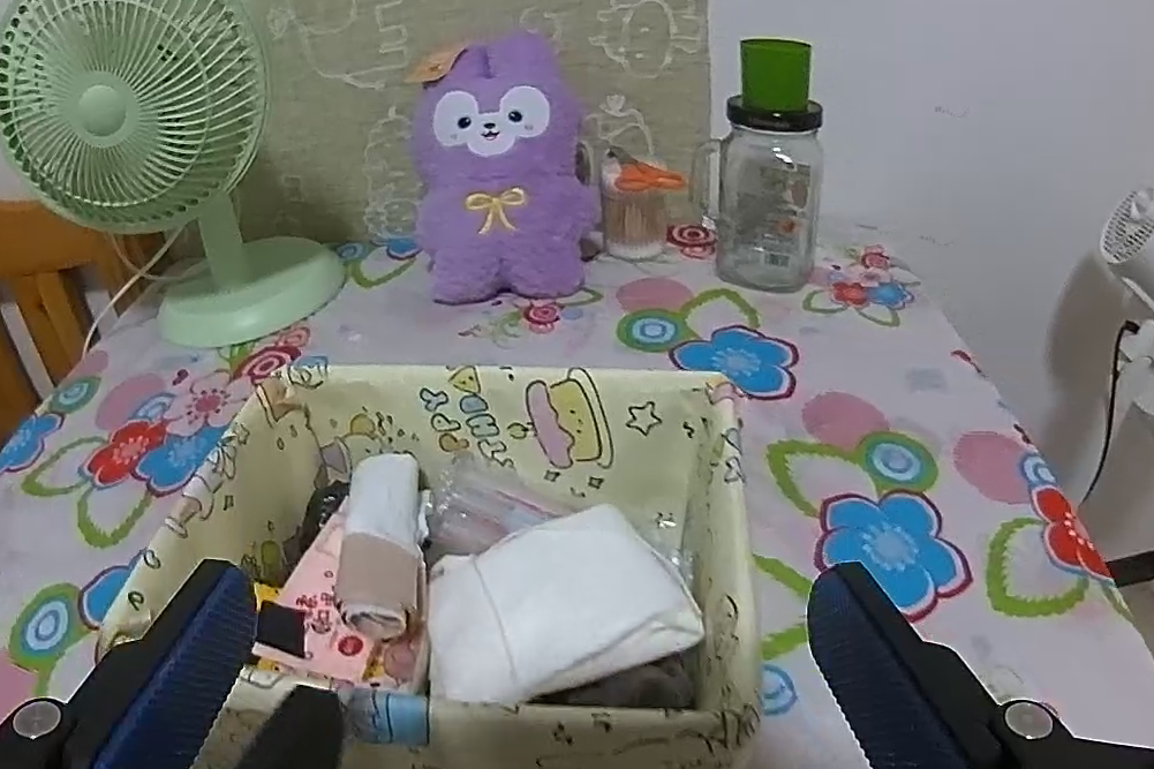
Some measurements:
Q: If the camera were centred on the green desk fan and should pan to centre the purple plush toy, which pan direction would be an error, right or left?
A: left
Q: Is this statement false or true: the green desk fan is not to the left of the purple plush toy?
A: false
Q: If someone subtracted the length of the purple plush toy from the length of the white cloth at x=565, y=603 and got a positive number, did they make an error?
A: yes
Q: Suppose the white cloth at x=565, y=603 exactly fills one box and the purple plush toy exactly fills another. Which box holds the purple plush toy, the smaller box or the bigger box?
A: the bigger box
